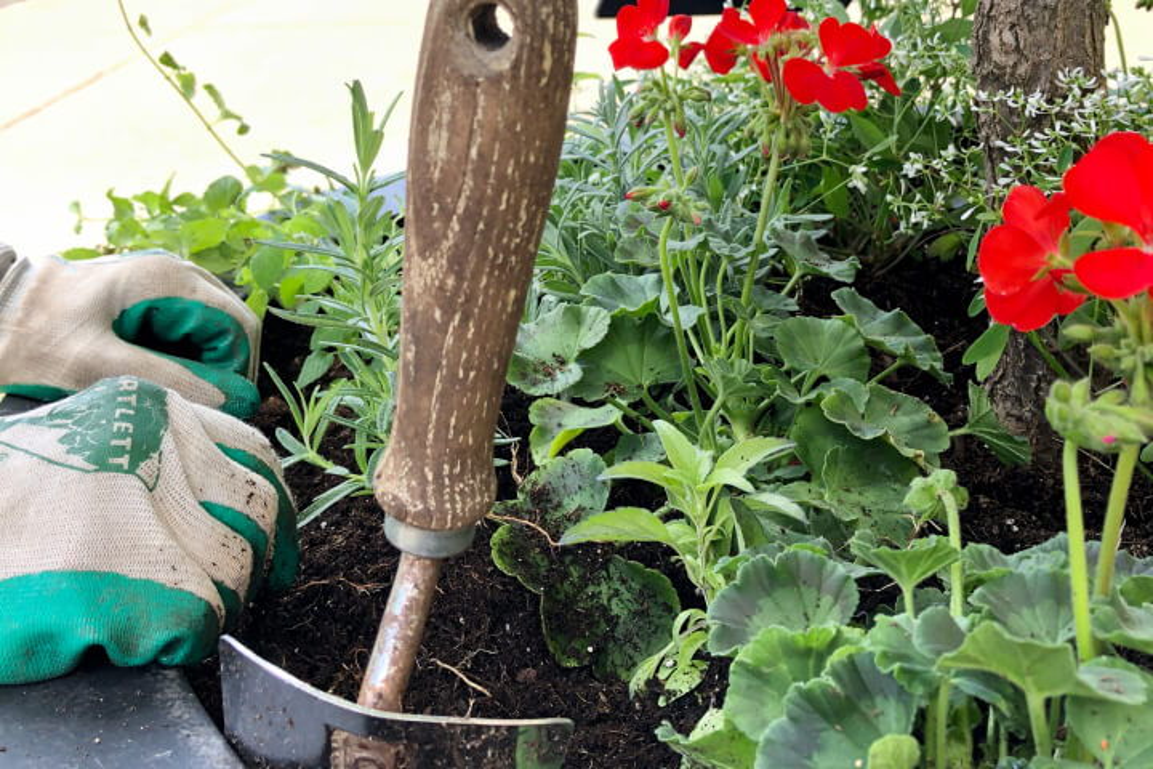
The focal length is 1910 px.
Quick one: depth of the small green plant at column 348, row 316, in centimetres?
75.3 centimeters
In this image, which is closer: the red geranium flower at column 1027, row 261 or the plant stem at column 679, row 330?
the red geranium flower
If I drew a straight line from the small green plant at column 348, row 316 to the geranium leaf at column 780, row 598, how long would it be, in centimetres?
25.5 centimeters
For this image, is the camera closer to the spot at pixel column 23, row 374 or not, when compared with the geranium leaf at column 780, row 598? True or false?
false
Please estimate how far the spot at pixel column 598, row 630 lies from the spot at pixel column 23, row 374. In centimetres, please.
26.1 centimeters
